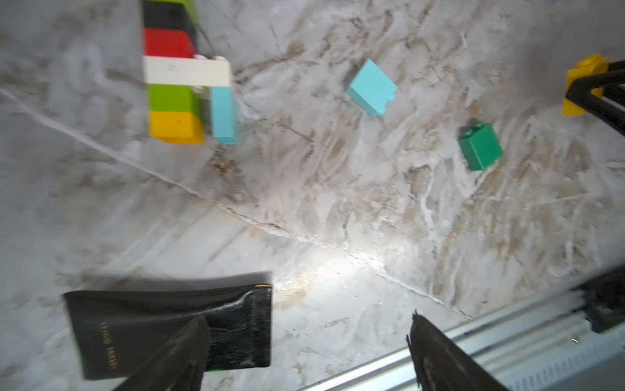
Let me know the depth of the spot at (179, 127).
Estimated at 18 centimetres.
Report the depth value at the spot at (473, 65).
26 centimetres from the camera.
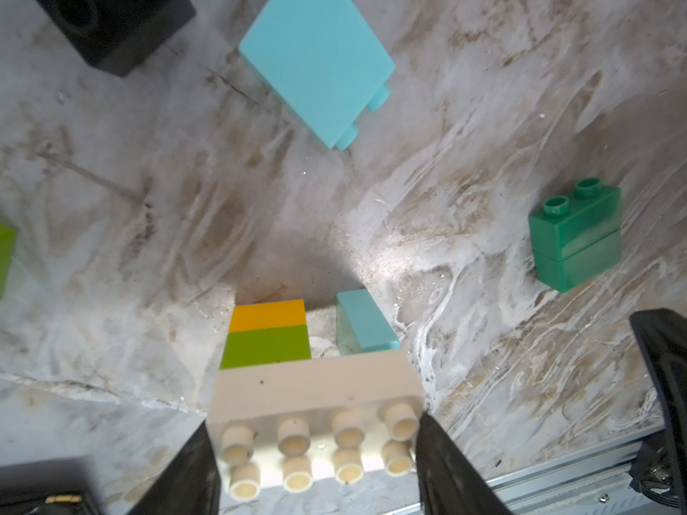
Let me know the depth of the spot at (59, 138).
Estimated at 9 centimetres.
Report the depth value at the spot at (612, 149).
15 centimetres from the camera.
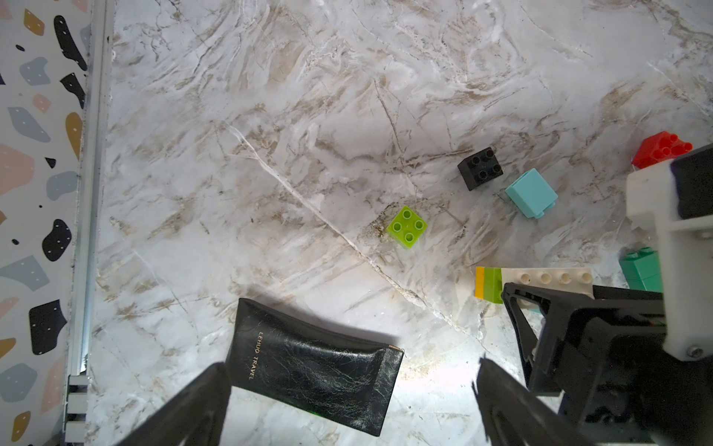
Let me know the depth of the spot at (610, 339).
Estimated at 12 centimetres.
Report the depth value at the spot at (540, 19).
30 centimetres from the camera.
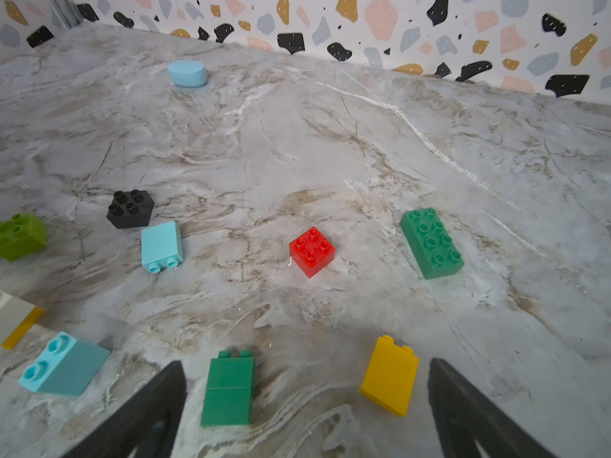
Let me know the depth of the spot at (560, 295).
Estimated at 23 centimetres.
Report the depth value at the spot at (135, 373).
20 centimetres from the camera.
